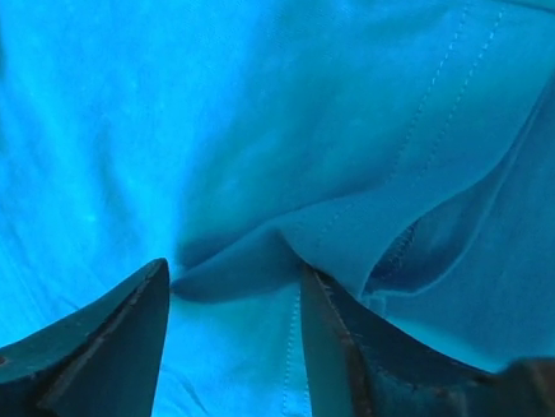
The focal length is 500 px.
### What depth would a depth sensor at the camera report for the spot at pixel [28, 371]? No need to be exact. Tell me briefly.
Looks like 7 centimetres.

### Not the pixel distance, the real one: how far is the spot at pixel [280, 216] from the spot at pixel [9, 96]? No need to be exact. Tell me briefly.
Best guess: 10 centimetres.

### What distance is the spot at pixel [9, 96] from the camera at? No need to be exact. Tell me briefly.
Roughly 16 centimetres.

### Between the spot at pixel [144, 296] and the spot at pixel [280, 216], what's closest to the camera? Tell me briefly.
the spot at pixel [144, 296]

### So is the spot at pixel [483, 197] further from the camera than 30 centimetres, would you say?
no

